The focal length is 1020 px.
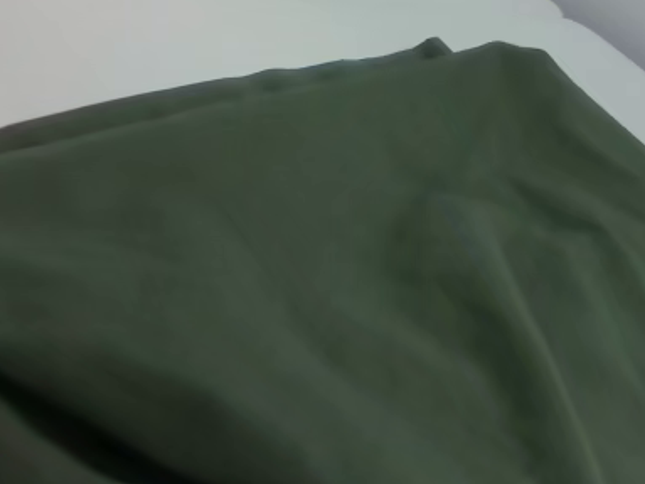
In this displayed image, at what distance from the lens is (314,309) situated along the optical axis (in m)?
0.330

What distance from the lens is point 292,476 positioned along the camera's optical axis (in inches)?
9.60

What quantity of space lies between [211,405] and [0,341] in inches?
2.04

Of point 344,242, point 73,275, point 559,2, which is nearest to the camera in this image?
point 73,275

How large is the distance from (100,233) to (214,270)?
37 millimetres

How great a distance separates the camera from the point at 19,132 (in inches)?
13.50

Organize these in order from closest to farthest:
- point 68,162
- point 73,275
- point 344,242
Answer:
point 73,275, point 68,162, point 344,242

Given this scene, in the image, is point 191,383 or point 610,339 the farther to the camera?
point 610,339

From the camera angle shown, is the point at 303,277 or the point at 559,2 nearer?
the point at 303,277

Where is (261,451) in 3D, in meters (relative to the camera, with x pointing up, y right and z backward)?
(-0.051, -0.015, -0.246)

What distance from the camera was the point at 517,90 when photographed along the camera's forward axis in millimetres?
540

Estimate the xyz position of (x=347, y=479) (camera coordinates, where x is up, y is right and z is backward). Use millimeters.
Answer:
(-59, 6, -253)

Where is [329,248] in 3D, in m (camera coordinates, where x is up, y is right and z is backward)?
(-0.002, 0.002, -0.366)

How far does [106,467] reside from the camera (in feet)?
0.733

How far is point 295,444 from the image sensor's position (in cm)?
25.6

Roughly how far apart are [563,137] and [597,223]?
63 millimetres

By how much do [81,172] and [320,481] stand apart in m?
0.122

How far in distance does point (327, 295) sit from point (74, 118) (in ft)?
0.362

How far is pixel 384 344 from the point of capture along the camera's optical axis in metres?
0.328

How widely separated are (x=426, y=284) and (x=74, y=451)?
0.175 m

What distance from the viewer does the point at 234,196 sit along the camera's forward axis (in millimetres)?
353

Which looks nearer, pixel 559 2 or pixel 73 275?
pixel 73 275

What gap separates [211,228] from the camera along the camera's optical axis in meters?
0.327
